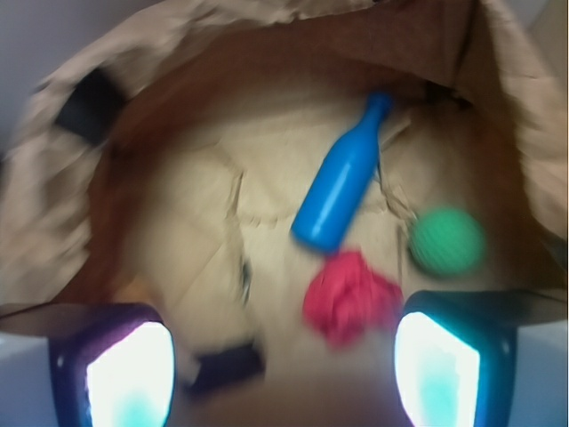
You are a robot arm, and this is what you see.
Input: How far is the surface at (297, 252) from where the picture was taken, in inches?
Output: 6.9
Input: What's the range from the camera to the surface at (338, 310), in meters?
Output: 0.138
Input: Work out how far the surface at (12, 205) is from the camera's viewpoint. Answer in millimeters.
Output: 108
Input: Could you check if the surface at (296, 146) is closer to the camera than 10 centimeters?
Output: no
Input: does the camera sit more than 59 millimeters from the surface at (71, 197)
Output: yes
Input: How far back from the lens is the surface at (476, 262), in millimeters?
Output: 138
